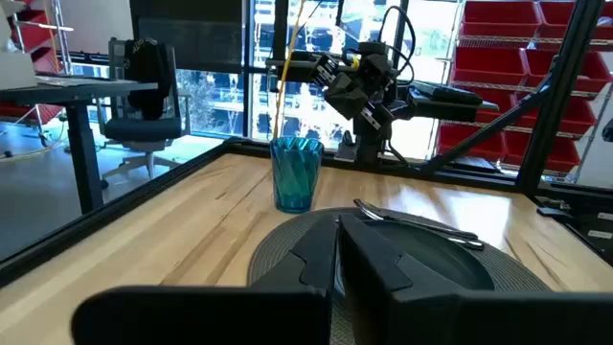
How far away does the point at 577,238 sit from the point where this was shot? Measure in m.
roughly 0.499 metres
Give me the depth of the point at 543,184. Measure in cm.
roughly 71.8 centimetres
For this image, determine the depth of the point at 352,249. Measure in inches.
roughly 3.2 inches
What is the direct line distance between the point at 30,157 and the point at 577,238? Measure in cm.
roughly 353.3 centimetres
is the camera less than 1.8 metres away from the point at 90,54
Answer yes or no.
no
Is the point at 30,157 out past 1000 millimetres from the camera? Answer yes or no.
yes
